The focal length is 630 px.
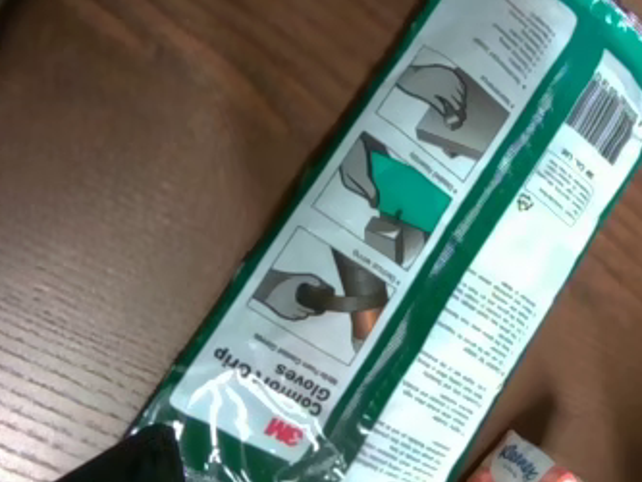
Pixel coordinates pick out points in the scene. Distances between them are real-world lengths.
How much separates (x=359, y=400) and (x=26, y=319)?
0.435ft

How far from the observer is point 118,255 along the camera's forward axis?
0.263 m

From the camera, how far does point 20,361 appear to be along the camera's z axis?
25.9 centimetres

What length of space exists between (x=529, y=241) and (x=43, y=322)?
0.675ft

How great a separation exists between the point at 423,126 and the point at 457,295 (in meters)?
0.078

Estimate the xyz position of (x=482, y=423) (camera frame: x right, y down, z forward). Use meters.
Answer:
(0.079, 0.089, 0.295)

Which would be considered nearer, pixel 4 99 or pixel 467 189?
pixel 4 99

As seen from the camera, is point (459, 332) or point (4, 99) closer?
point (4, 99)

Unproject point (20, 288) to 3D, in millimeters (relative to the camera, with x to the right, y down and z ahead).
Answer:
(-110, 18, 257)

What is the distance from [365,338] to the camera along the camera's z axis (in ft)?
0.887

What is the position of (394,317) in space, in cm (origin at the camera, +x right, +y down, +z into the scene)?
(3.3, 3.3, 27.3)

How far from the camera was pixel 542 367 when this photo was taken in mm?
305

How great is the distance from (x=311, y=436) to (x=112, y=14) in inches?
7.30

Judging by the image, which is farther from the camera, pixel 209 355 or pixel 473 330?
pixel 473 330

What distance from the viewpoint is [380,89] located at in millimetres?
264

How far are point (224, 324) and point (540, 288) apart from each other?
0.146m

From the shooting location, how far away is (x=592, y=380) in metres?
0.312

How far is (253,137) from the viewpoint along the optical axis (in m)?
0.269

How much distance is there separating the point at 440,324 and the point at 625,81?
0.498 ft

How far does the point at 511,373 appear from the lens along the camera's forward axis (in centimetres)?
30.0

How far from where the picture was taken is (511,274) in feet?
0.935
